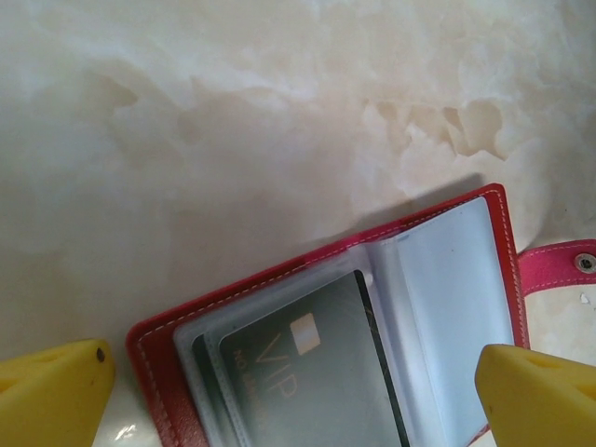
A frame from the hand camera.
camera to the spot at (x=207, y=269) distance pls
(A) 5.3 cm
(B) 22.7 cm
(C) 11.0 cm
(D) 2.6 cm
(C) 11.0 cm
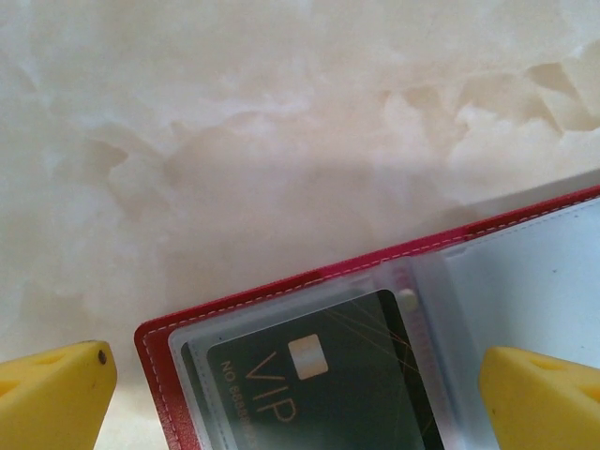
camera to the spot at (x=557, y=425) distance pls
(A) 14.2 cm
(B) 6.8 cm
(B) 6.8 cm
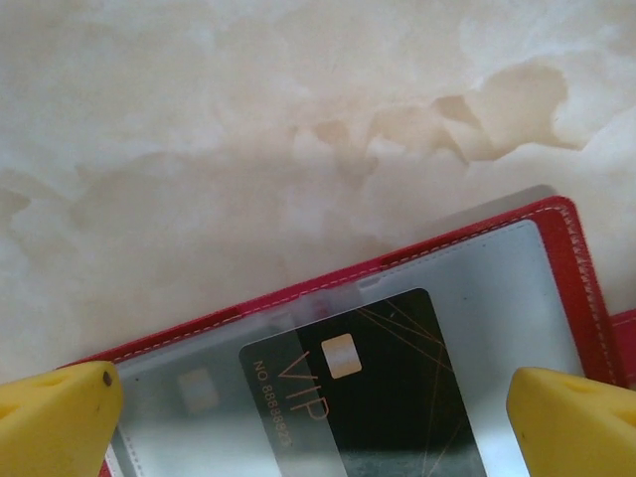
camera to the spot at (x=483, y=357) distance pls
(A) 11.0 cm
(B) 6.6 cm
(A) 11.0 cm
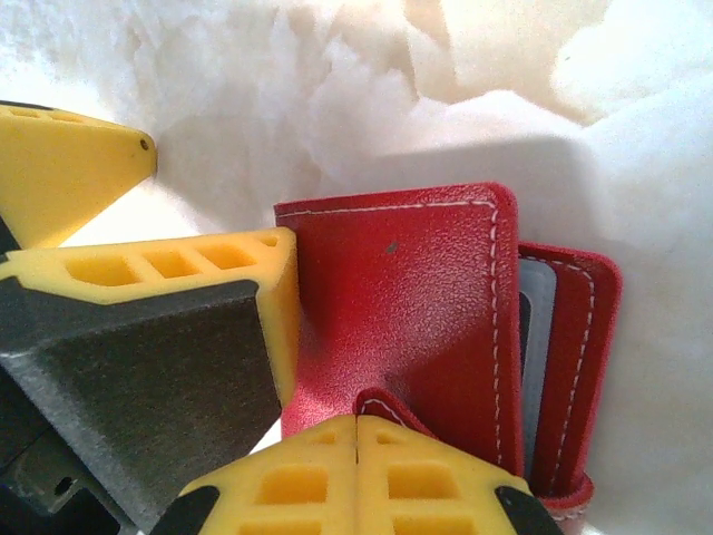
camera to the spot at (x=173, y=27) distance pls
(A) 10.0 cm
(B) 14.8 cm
(B) 14.8 cm
